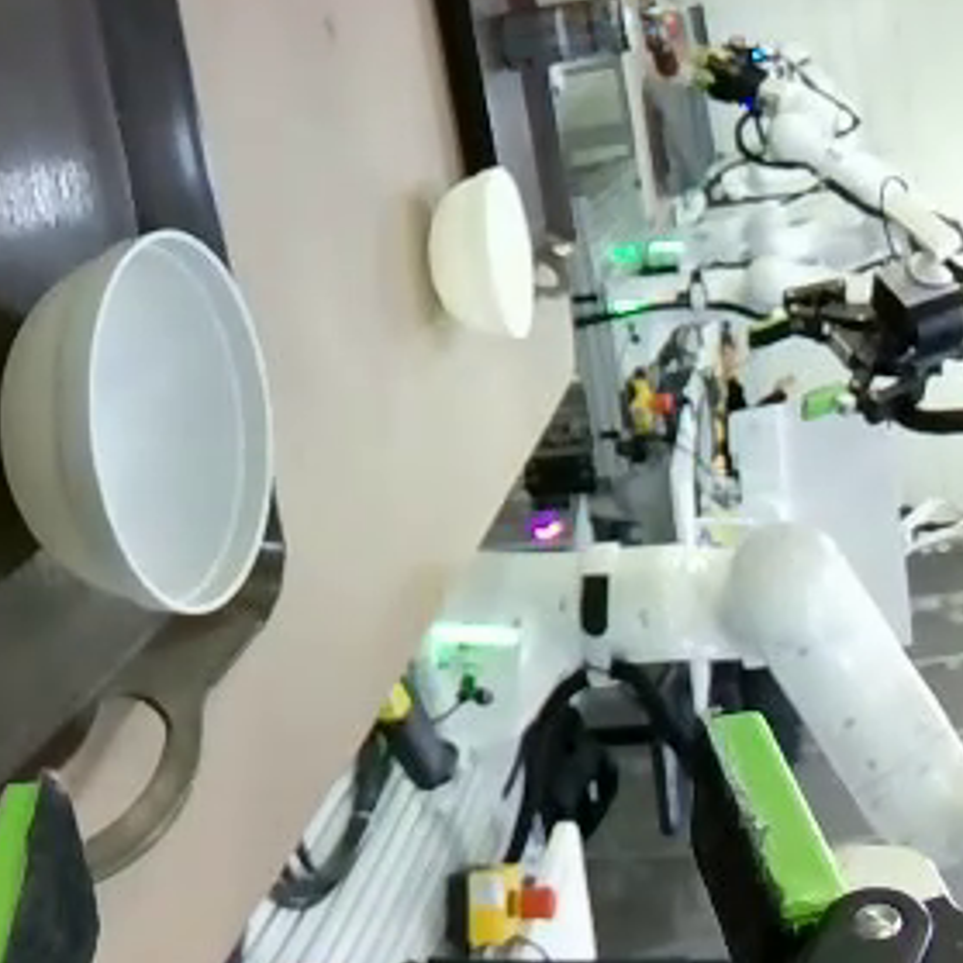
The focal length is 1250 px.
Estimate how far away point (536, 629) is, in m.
1.12
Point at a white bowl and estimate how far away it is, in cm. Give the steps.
Location: (481, 229)
Edges: (481, 174), (481, 329)
Span in pixels = 329 - 174 = 155 px
Physical span ~ 9.9 cm
Distance from the camera = focal length * physical span / span in pixels = 1250 * 9.9 / 155 = 79.8 cm
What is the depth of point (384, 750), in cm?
103.9
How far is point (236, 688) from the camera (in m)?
0.49
